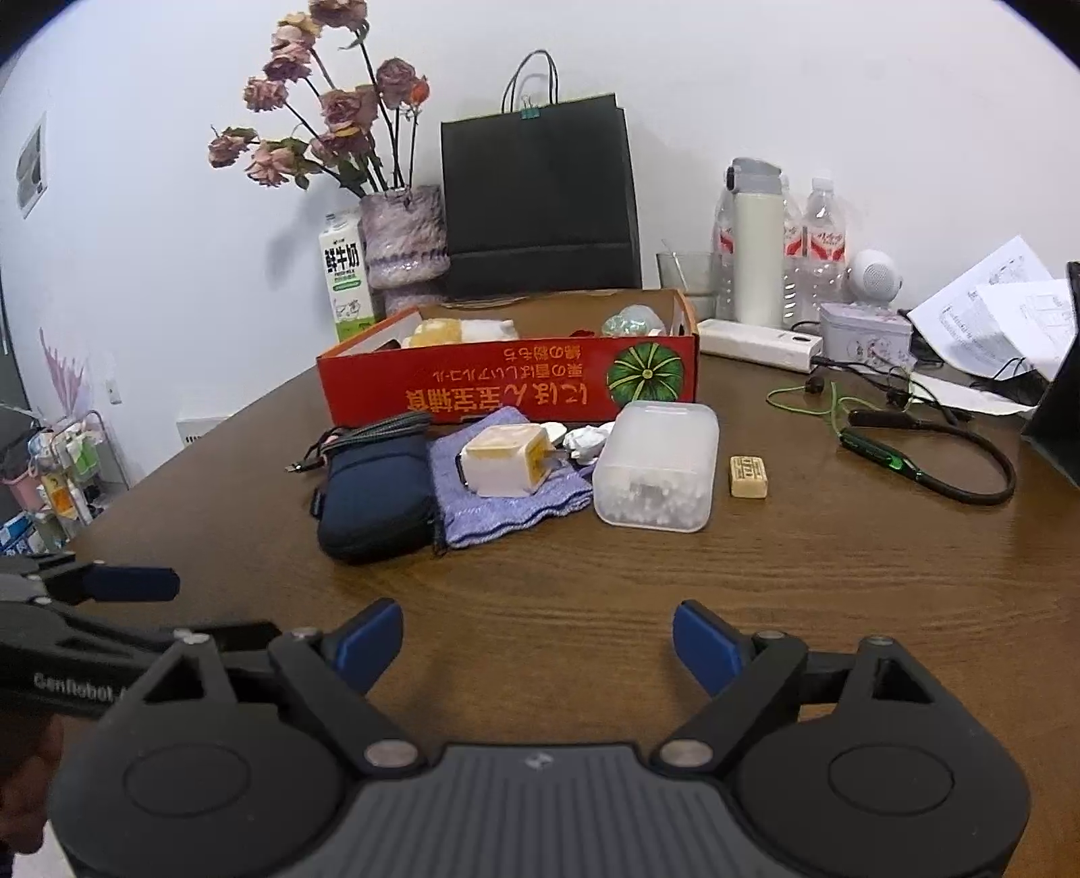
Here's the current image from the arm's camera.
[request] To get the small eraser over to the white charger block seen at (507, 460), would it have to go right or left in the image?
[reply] left
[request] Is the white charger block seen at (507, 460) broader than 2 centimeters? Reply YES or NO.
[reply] YES
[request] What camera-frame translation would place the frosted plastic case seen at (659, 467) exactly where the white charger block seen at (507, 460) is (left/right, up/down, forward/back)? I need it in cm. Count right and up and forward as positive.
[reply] [-8.1, +0.5, +3.2]
